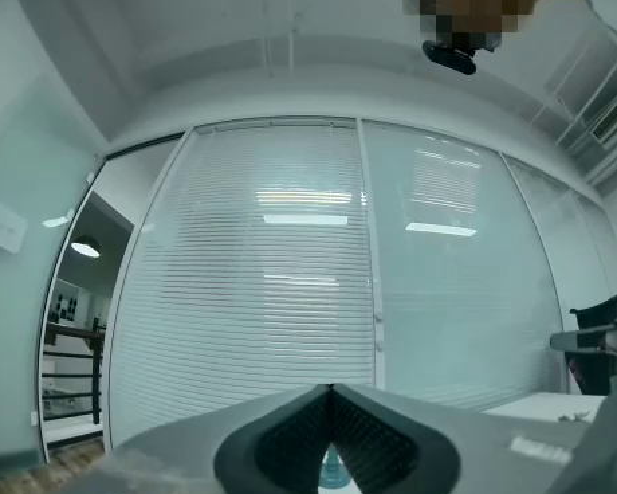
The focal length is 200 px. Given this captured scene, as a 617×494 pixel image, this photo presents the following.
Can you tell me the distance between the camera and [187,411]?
0.493 meters

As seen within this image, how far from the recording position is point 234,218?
2.765ft

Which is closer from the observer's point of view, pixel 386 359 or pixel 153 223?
pixel 386 359

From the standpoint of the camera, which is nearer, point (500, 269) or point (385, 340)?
point (385, 340)

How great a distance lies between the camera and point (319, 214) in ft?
2.734

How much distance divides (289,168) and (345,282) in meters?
0.616

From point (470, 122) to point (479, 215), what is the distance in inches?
38.21

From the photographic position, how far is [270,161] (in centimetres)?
99.8

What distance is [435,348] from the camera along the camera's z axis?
56.8cm

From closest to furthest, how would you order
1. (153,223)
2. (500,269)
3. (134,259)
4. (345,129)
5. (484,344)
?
1. (484,344)
2. (500,269)
3. (134,259)
4. (153,223)
5. (345,129)

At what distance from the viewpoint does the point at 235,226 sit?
82.4 centimetres

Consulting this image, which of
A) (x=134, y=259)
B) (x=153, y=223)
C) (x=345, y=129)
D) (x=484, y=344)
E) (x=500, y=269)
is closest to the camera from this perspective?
(x=484, y=344)

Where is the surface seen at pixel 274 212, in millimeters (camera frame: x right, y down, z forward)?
(-142, -144, 846)

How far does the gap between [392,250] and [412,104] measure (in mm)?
1259

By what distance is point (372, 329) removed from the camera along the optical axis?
61.4 centimetres

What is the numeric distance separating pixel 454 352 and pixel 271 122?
1476 millimetres

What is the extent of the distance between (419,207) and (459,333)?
55.3 centimetres

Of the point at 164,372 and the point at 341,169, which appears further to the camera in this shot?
the point at 341,169

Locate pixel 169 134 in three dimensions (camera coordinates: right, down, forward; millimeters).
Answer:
(-927, -778, 1176)

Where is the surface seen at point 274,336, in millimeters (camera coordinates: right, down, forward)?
(-116, 290, 618)

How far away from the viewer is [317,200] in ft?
2.844

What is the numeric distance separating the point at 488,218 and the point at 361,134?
2.601 ft

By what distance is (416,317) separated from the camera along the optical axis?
0.622m
